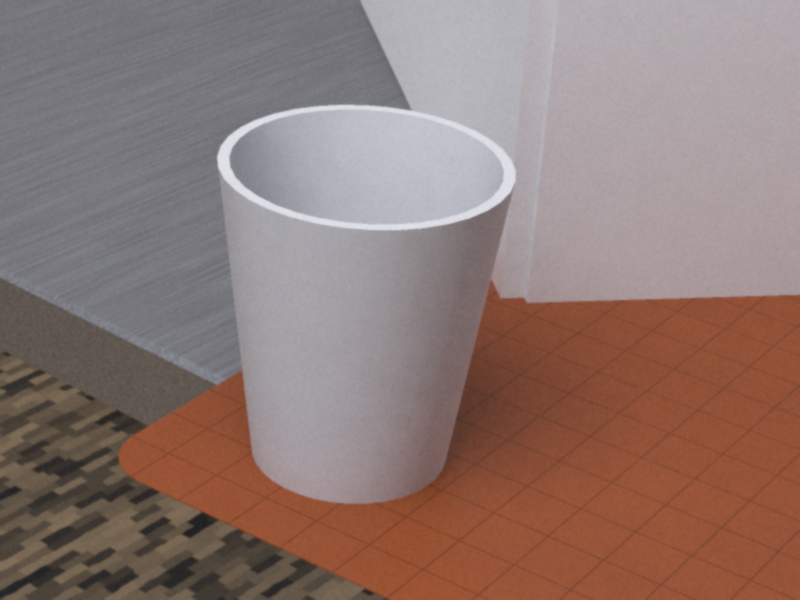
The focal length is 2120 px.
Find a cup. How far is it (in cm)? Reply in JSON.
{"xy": [357, 294], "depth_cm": 52.0}
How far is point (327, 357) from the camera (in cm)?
53.2
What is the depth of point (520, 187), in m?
0.650
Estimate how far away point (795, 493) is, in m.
0.578
